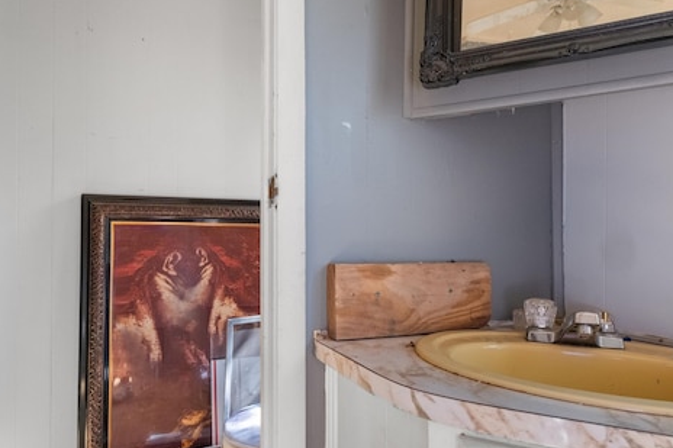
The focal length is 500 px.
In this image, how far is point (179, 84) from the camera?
1.89 m

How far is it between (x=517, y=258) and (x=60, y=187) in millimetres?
1514

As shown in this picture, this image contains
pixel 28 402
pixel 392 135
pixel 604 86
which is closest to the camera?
pixel 604 86

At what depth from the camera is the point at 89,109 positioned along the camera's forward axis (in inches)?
68.7

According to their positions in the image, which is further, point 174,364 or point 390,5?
point 174,364

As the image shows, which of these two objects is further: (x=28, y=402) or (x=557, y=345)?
(x=28, y=402)

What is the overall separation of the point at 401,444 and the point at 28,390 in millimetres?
1547

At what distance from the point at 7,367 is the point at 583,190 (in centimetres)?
182

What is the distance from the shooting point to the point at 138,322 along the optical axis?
5.77ft

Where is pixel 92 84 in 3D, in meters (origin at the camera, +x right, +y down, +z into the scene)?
(-0.90, -0.51, 1.75)

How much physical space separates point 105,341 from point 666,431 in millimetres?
1665

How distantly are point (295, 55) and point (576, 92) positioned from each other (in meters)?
0.48

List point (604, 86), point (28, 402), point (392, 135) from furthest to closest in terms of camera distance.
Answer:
point (28, 402) > point (392, 135) > point (604, 86)

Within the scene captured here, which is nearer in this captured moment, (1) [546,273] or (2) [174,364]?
(1) [546,273]

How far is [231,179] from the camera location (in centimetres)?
198

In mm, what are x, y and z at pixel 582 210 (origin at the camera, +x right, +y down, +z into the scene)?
(501, -28, 1070)

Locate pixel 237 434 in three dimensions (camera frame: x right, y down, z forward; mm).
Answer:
(-311, 649, 1543)

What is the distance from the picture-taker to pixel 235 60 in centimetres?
200

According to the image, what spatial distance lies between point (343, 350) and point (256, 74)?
1.52 metres

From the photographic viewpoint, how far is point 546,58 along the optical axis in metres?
0.82

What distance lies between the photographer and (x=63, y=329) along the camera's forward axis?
1.71m

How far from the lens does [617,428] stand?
0.51m

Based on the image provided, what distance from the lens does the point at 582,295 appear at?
107 centimetres
